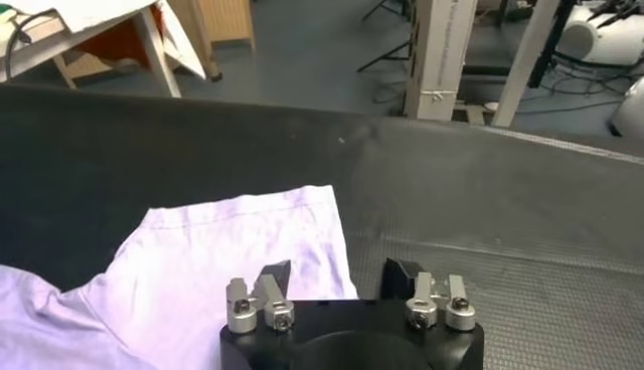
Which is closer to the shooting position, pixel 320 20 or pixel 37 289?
pixel 37 289

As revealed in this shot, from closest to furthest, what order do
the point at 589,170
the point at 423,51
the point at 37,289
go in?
1. the point at 37,289
2. the point at 589,170
3. the point at 423,51

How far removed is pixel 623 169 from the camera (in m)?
0.28

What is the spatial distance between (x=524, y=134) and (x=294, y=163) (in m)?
0.22

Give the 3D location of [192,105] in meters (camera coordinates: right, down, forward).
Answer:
(-0.154, -0.100, 0.387)

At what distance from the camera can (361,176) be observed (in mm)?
290

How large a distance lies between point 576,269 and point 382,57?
2.05 metres

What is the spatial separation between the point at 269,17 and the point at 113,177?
3011mm

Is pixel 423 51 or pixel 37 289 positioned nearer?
pixel 37 289

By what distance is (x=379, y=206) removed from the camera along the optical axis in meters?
0.27

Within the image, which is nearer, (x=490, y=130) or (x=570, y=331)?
(x=570, y=331)

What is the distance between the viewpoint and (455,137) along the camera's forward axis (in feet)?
1.05

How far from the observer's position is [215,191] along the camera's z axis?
286mm

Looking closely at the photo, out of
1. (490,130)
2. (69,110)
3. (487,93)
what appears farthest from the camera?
(487,93)

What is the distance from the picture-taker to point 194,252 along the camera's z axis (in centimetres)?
24.2

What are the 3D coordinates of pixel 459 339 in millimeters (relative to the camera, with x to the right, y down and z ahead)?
(58, 64, 141)

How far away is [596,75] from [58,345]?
2.62 m

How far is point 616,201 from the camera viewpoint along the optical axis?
0.841ft

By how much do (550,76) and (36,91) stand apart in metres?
2.39

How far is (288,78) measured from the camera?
2108mm

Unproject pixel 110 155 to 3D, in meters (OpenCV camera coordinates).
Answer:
(-0.214, -0.035, 0.329)

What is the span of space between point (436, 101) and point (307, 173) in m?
0.89

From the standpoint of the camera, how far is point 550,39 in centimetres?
171.7
